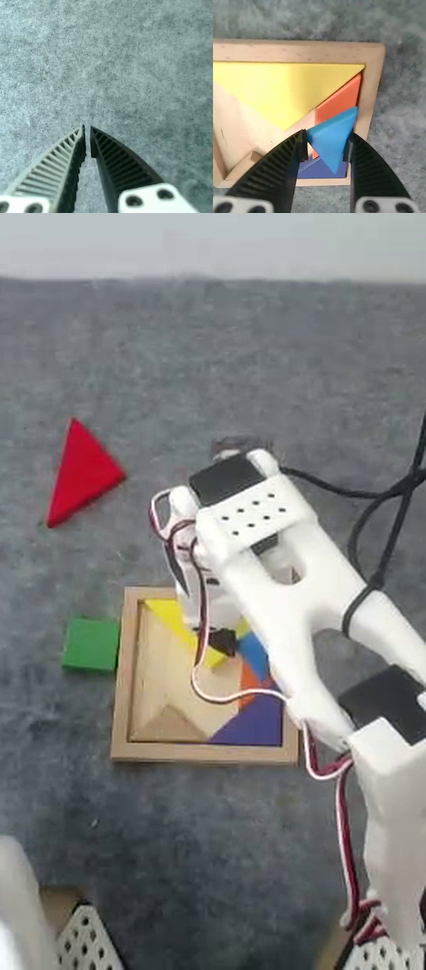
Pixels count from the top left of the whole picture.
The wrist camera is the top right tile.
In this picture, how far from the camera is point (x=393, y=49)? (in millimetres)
About 119 millimeters.
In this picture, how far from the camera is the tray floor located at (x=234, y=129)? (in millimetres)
About 147 millimeters.
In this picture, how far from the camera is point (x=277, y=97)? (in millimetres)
About 125 millimeters.
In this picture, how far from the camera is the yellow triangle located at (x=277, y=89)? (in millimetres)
About 122 millimeters.
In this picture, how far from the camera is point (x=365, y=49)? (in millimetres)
About 109 millimeters.
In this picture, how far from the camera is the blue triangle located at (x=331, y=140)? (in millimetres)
About 122 millimeters.
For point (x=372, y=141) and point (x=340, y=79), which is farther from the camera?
Point (x=372, y=141).
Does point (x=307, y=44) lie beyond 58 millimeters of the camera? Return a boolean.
True
